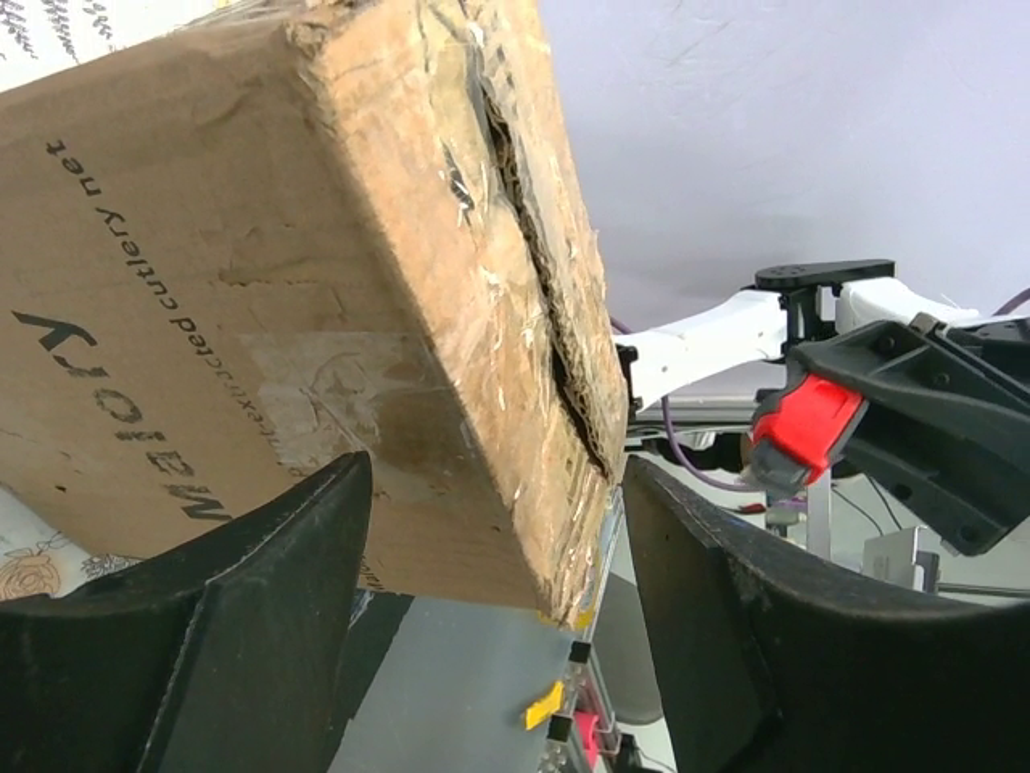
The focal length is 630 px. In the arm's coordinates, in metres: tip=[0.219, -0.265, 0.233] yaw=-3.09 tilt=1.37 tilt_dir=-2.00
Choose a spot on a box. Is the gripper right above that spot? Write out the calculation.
Box: at (298, 237)
Where the gripper would land: (217, 473)
Gap right in the picture ~ -0.055 m (measured parallel to the ground, though from here the point appears right of the landing spot)
Gap up in the picture ~ 0.038 m
Picture right, in the arm's axes = (cos(yaw), sin(yaw)) = (cos(-3.09), sin(-3.09)) = (-0.999, -0.052)
Picture up, in the arm's axes = (-sin(yaw), cos(yaw)) = (0.052, -0.999)
Move = gap right * picture right + gap up * picture up = -0.055 * (-0.999, -0.052) + 0.038 * (0.052, -0.999) = (0.057, -0.035) m
Goal = tip + move = (0.219, -0.265) + (0.057, -0.035) = (0.276, -0.300) m
Length of the move = sqrt(0.057**2 + (-0.035)**2) = 0.067 m
Lined up (within 0.02 m)? 0.067 >= 0.02, so no
